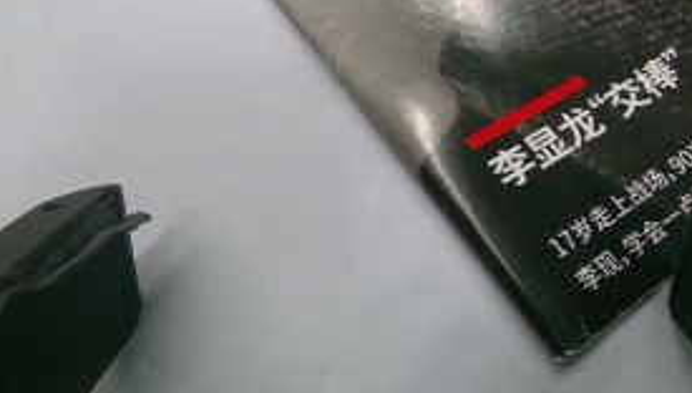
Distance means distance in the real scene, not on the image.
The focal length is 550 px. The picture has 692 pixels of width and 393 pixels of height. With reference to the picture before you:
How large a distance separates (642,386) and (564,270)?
0.076ft

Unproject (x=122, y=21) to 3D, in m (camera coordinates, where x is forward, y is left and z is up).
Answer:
(0.126, 0.050, 0.039)

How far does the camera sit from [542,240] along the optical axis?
0.100m

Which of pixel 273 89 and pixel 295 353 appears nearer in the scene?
pixel 295 353

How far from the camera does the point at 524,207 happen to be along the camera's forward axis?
0.339ft

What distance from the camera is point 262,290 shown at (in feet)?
0.328

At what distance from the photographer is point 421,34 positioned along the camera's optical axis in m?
0.121

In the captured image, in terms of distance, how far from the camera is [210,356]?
0.314ft

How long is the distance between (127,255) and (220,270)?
2.2cm

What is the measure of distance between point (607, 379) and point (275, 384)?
5.7 centimetres

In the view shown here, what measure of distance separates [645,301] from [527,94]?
47 mm

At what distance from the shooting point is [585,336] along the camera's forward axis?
9.3 centimetres

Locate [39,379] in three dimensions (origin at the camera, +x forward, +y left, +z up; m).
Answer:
(0.065, 0.036, -0.022)

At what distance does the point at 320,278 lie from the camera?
10.1 cm

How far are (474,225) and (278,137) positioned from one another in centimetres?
4.3

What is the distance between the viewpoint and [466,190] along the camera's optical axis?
105 mm

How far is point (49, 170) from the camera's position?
111 mm

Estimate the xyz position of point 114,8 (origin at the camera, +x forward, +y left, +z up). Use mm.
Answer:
(128, 53, 43)
